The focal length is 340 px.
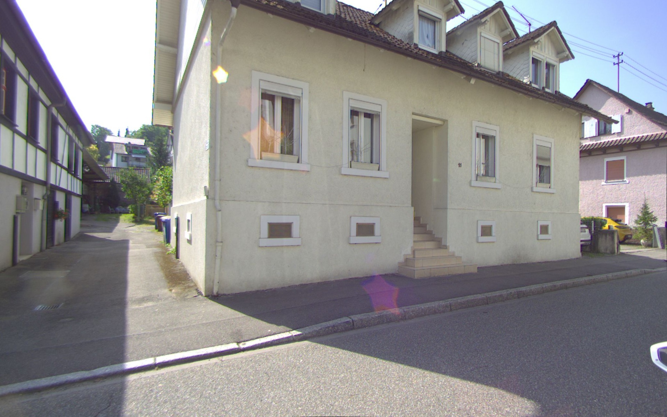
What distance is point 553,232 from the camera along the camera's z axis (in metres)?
12.1

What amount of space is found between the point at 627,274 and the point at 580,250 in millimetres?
4817

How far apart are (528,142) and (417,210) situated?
4.67 meters

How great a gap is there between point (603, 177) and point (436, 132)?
17.7m

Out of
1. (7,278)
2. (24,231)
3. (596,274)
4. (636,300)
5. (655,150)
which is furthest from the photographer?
(655,150)

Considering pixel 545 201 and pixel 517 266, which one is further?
pixel 545 201

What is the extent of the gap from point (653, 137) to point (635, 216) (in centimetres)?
447

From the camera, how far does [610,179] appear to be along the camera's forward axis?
67.9 feet

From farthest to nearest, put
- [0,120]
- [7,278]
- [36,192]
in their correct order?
1. [36,192]
2. [0,120]
3. [7,278]

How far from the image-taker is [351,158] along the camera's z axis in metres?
8.69

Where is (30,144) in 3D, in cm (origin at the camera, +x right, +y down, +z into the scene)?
(-877, -183, 980)

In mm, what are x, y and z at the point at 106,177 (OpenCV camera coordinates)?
(-28367, -3956, 42261)

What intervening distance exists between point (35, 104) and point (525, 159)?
15360 mm

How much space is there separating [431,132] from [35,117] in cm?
1179

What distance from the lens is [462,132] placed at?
979 centimetres

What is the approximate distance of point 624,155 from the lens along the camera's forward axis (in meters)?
20.1

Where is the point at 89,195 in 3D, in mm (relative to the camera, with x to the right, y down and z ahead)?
(-29701, -1818, 41259)

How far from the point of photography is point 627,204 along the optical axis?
20.0 m

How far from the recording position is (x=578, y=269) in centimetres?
952

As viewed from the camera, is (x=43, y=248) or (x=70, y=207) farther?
(x=70, y=207)

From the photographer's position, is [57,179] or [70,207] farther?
[70,207]

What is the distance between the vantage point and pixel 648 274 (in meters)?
9.80

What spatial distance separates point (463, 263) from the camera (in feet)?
29.1
